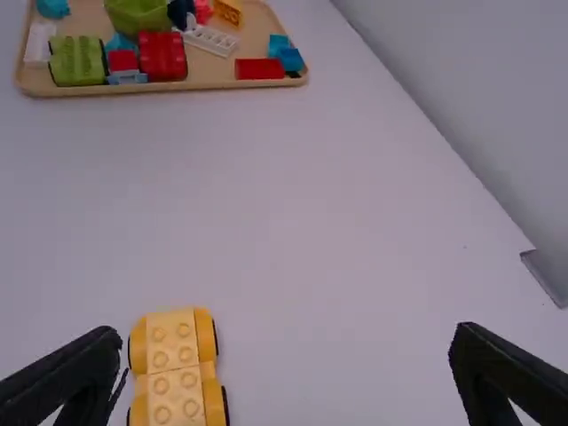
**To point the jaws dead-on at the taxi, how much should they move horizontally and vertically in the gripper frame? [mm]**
74mm to the left / 106mm down

